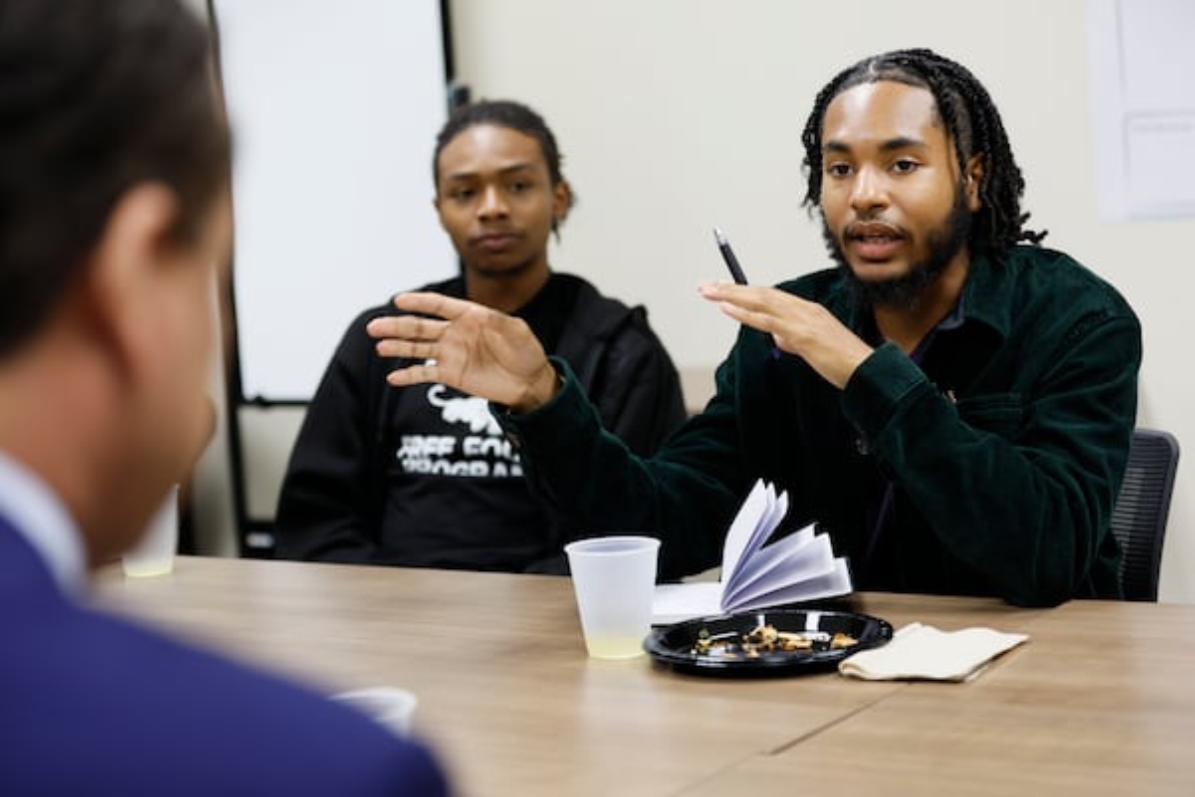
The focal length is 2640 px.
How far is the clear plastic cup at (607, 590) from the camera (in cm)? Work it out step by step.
Edge pixels: (612, 536), (612, 660)
True size ≈ 9.5 cm
Apparent size = 660 - 536 = 124 px
Depth = focal length · true size / apparent size = 2640 · 9.5 / 124 = 202.3 cm
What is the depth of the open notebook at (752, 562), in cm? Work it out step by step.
Edge pixels: (653, 597), (848, 566)
True size ≈ 16.0 cm
Apparent size = √((848 - 653)² + (597 - 566)²) = 197 px
Depth = focal length · true size / apparent size = 2640 · 16.0 / 197 = 214.4 cm
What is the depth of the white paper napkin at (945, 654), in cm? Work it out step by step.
Edge pixels: (838, 670), (1028, 637)
True size ≈ 14.1 cm
Apparent size = √((1028 - 838)² + (670 - 637)²) = 193 px
Depth = focal length · true size / apparent size = 2640 · 14.1 / 193 = 192.9 cm
